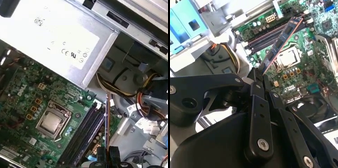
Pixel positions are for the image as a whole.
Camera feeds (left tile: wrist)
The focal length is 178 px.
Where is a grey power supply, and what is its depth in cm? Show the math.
Location: (48, 32)
Opposite edges: (16, 8), (101, 60)
Size in pixels = √((101 − 16)² + (60 − 8)²) = 100 px
Real size ≈ 11.4 cm
Distance = focal length × real size / size in pixels = 178 × 11.4 / 100 = 20.3 cm
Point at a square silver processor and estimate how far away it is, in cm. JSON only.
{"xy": [54, 121], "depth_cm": 35.8}
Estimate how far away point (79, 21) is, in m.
0.20
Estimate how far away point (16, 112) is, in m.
0.36
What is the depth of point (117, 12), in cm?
19.2
